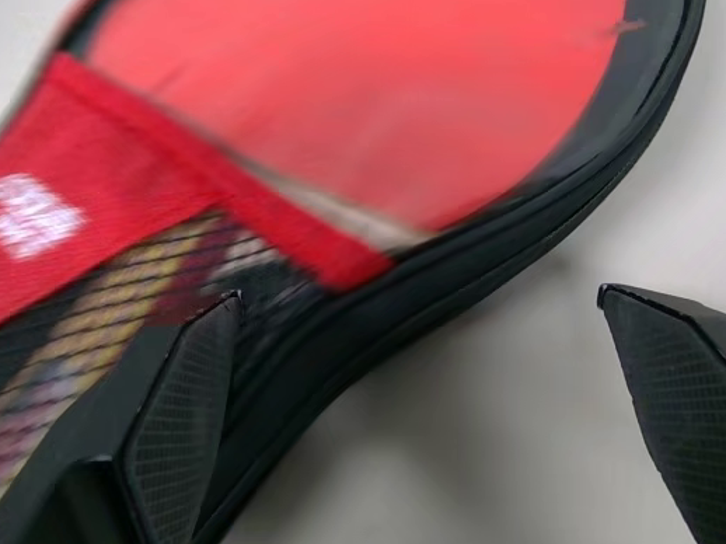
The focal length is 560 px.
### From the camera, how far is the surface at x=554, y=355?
Around 12.0 centimetres.

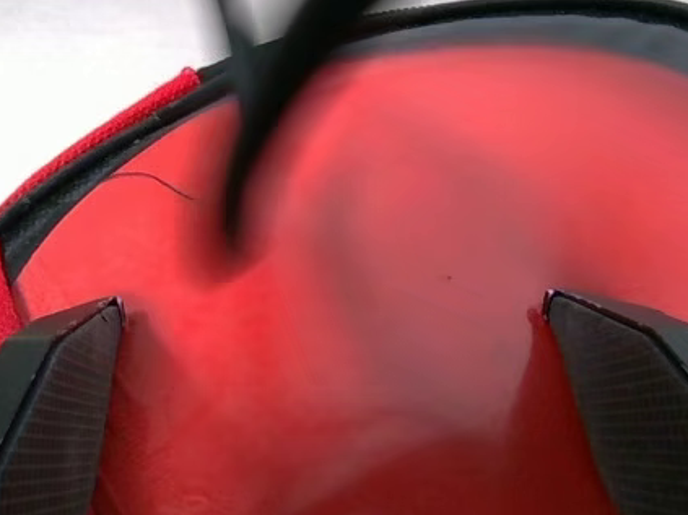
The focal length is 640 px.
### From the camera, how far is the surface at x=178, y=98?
Around 11.7 centimetres.

